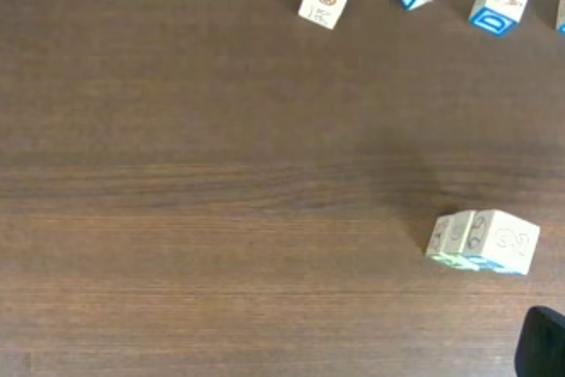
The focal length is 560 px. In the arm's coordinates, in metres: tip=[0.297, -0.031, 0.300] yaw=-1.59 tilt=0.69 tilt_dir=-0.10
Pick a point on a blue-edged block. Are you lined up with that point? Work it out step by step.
Blue-edged block: pixel (497, 24)
Spot straight below the gripper: (219, 293)
Gap right in the picture ≈ 0.218 m
Gap up in the picture ≈ 0.210 m
Picture right, in the arm's axes = (cos(yaw), sin(yaw)) = (cos(-1.59), sin(-1.59)) = (-0.019, -1.000)
Picture up, in the arm's axes = (-sin(yaw), cos(yaw)) = (1.000, -0.019)
Move = gap right * picture right + gap up * picture up = 0.218 * (-0.019, -1.000) + 0.210 * (1.000, -0.019) = (0.206, -0.222) m
Goal = tip + move = (0.297, -0.031) + (0.206, -0.222) = (0.503, -0.253) m
Distance to move = sqrt(0.206^2 + (-0.222)^2) = 0.303 m
Lined up (within 0.02 m)? 0.303 >= 0.02, so no
